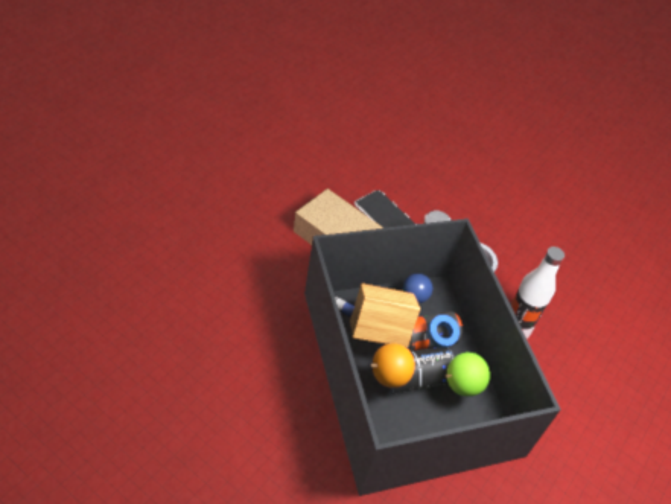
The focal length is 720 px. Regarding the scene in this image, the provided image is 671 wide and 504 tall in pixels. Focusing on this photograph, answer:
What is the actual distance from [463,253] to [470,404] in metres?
0.280

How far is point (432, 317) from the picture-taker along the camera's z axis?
1312mm

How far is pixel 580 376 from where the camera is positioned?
1.339 m

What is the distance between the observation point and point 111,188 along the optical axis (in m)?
1.503

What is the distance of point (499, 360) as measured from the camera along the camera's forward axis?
1262mm

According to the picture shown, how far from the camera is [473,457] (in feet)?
3.783

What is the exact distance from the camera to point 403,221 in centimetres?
153.0

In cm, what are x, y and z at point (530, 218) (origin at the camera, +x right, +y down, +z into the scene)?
(44.2, -7.5, 159.4)

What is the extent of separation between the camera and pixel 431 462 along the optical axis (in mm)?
1117

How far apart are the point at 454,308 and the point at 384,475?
0.407 m

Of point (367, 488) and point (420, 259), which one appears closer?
point (367, 488)

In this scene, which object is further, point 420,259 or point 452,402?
point 420,259

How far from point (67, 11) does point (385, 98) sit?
2.796ft

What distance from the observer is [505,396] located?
125.7 centimetres

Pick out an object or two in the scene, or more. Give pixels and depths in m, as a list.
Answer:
- bottle (536,291): 1.265 m
- block (384,315): 1.208 m

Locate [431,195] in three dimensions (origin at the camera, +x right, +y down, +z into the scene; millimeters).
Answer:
(218, -127, 1602)

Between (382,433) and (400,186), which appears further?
(400,186)

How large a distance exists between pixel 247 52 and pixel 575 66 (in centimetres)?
94.2
